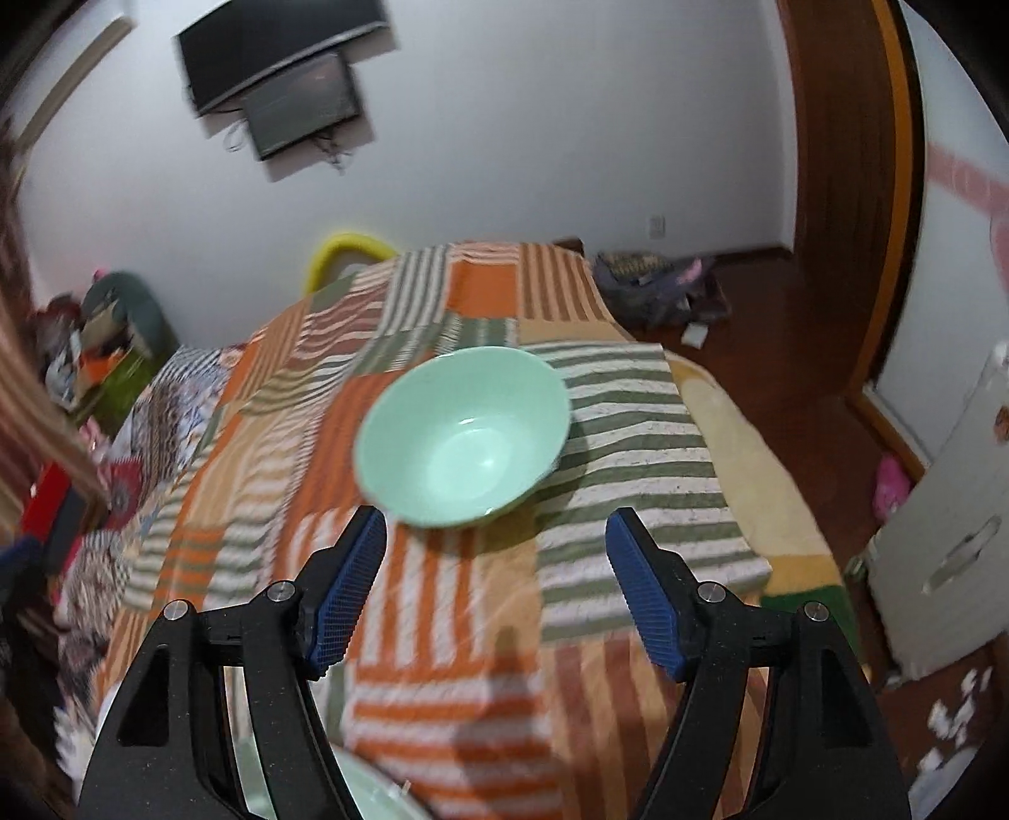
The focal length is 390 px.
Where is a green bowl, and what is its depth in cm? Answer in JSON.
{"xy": [462, 434], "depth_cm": 30.5}
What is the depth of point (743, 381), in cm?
109.6
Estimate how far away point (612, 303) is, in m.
1.309
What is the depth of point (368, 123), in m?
1.002
